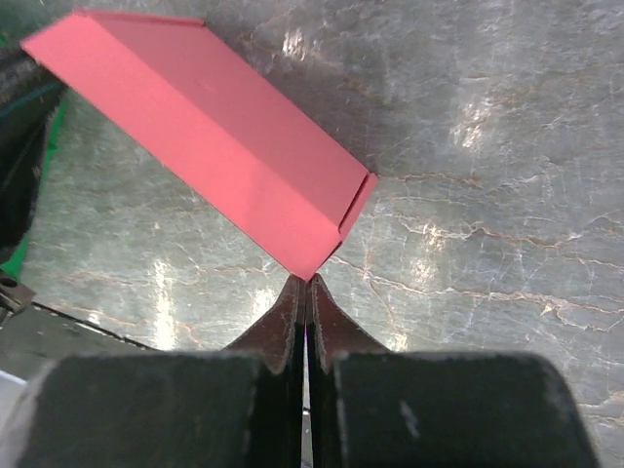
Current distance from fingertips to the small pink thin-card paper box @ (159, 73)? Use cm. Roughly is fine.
About 9 centimeters
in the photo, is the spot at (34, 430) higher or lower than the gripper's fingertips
Lower
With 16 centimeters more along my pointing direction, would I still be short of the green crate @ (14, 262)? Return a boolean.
False
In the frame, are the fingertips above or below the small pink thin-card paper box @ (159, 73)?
Below
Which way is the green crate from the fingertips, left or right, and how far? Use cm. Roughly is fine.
Left by 25 centimeters
